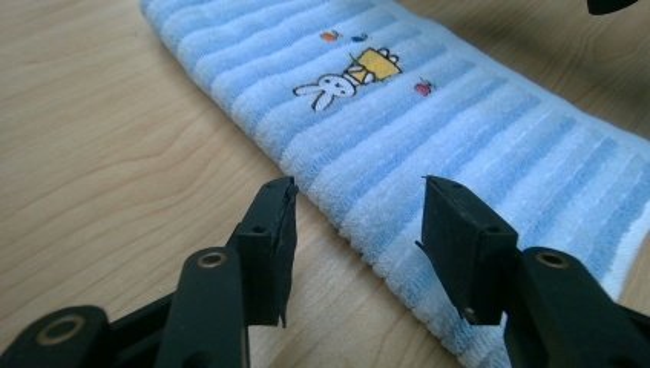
Point to a blue striped towel.
column 430, row 138

Can you measure the spot at column 137, row 20 to the spot at column 397, row 204? No need to be exact. Use a full sentence.
From the spot at column 137, row 20 to the spot at column 397, row 204 it is 206 millimeters.

